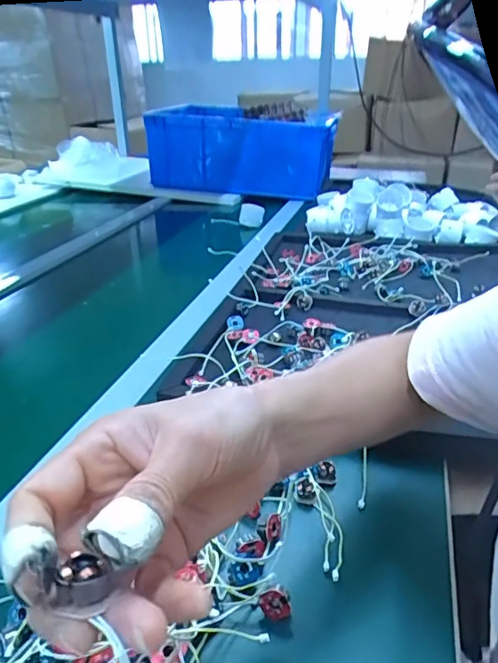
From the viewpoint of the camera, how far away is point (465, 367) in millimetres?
298

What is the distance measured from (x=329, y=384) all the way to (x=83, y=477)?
149 mm

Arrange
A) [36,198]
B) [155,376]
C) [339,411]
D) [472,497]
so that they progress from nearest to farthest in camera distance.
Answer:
[339,411], [472,497], [155,376], [36,198]

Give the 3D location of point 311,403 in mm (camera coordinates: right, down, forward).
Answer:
(32, 37, 262)

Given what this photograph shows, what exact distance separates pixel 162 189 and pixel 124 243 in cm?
29.1

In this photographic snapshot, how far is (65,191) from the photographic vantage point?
147.7cm

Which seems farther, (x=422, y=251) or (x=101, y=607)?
(x=422, y=251)

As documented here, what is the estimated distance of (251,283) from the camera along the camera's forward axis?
0.735 m

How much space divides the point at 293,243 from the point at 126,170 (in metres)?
0.887

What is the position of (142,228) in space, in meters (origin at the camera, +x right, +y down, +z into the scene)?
(-0.255, -0.246, 1.219)

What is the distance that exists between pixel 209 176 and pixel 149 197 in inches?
6.68

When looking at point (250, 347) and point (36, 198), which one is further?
point (36, 198)

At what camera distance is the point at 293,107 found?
1.318m

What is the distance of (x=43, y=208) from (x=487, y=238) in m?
1.122

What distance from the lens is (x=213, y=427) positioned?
0.196m

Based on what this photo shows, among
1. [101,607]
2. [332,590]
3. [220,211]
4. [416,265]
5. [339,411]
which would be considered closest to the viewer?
[101,607]

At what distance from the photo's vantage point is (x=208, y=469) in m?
0.189

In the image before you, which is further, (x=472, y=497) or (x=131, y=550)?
(x=472, y=497)

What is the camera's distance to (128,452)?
0.634ft

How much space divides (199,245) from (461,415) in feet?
3.182

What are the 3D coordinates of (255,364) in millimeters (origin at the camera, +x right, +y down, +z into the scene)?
(7, 35, 538)

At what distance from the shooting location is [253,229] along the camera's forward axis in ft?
3.648

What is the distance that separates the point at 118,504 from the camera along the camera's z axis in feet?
0.552
